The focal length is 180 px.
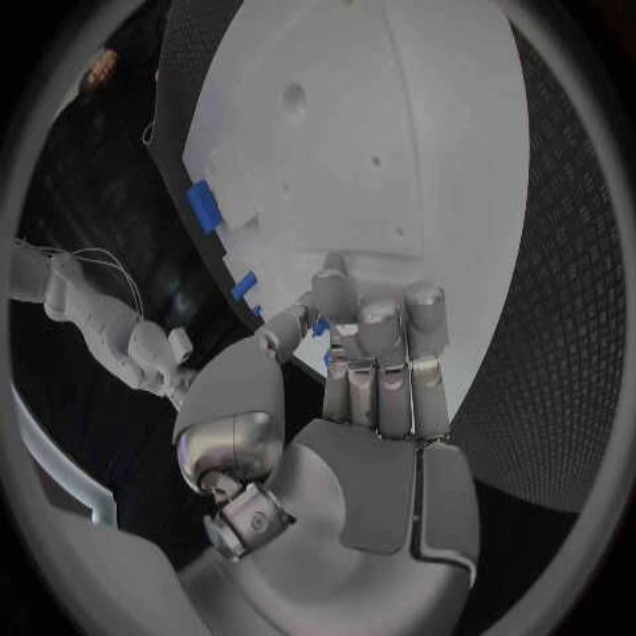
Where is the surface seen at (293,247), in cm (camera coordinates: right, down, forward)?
(-2.4, -4.9, 15.0)

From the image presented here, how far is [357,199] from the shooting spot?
88mm

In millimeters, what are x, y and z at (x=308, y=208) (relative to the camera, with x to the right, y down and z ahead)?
(-9, -60, 115)

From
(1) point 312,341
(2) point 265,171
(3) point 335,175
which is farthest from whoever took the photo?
(1) point 312,341

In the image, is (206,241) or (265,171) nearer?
(265,171)

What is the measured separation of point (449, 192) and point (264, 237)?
175 millimetres

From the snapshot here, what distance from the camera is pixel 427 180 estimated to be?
65 mm

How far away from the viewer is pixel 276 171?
0.370 feet

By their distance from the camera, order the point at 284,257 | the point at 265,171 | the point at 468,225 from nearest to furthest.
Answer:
1. the point at 468,225
2. the point at 265,171
3. the point at 284,257

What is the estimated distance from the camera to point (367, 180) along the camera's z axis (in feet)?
0.256

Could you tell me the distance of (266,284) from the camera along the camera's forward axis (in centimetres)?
23.1

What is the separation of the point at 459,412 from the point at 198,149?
0.395 m

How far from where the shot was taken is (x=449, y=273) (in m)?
0.082

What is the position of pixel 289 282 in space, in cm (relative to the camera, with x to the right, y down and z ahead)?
(-3.6, -3.2, 20.5)

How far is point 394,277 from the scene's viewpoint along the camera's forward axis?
108mm

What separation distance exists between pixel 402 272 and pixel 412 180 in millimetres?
48

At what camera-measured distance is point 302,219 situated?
0.124 meters

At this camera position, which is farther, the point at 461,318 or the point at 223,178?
the point at 223,178

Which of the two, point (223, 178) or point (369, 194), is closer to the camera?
point (369, 194)

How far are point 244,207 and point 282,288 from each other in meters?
0.093

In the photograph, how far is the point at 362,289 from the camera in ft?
0.405

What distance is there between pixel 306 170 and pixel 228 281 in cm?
41.7
